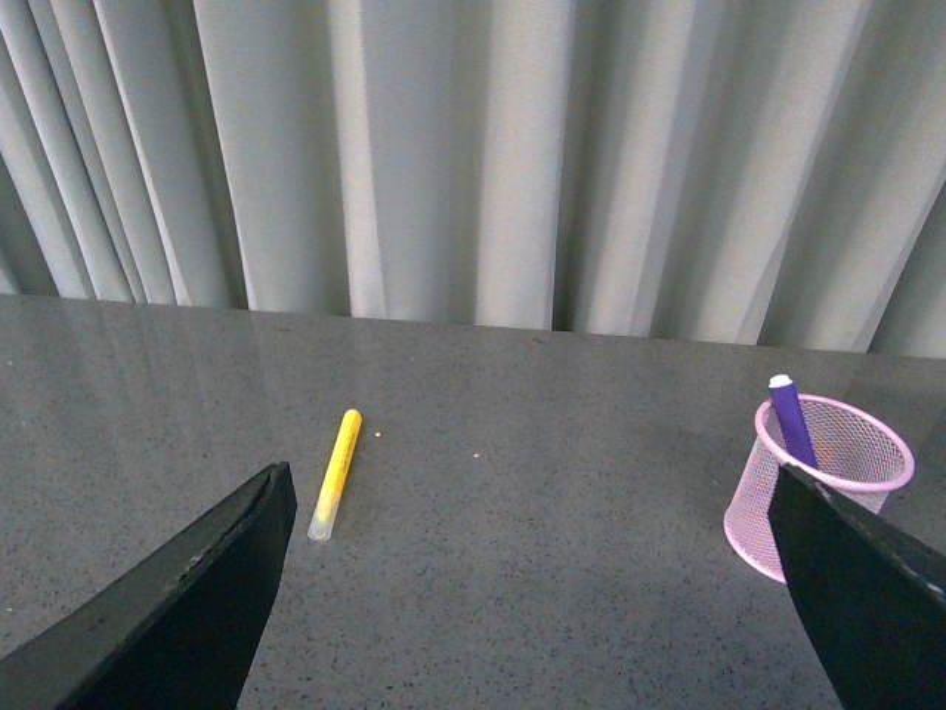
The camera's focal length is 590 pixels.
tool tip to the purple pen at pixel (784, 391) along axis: 24.0 cm.
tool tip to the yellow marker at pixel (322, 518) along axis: 22.0 cm.
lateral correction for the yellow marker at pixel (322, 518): Left.
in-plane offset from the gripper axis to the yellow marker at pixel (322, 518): Left 11.1 cm, then down 22.5 cm.
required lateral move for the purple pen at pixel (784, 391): Right.
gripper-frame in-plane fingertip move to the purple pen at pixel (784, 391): Right 19.2 cm, then down 13.4 cm.
